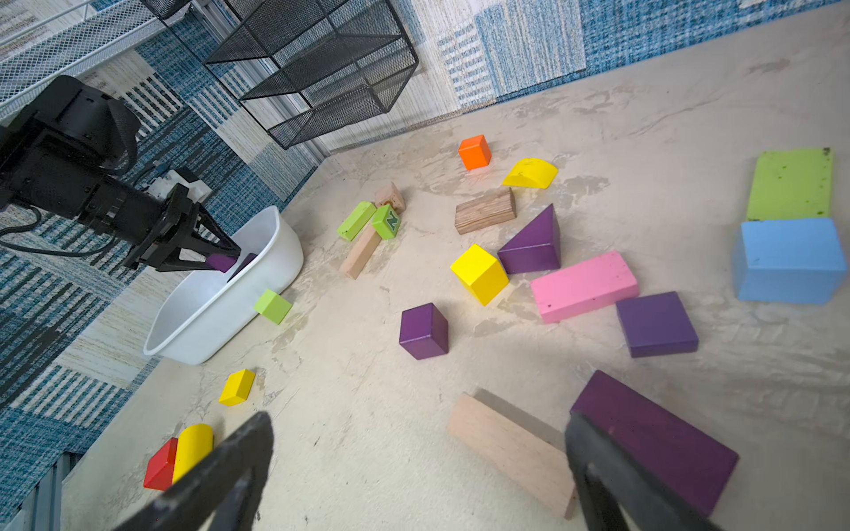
To narrow the gap between the block located at (x=577, y=290) and the cube located at (x=423, y=336) by nudging only the cube located at (x=423, y=336), which side of the cube located at (x=423, y=336) do you touch, left or right, in the camera's view?
A. left
B. right
A. left
In a Ken Burns effect going from the cube located at (x=423, y=336) to the purple bar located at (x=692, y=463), does the view drift right or left?
A. left
B. right
B. right
In a camera coordinate system whose z axis points into the scene, would the purple bar sit at a higher z than the cube located at (x=423, y=336)?
A. yes
B. no
B. no
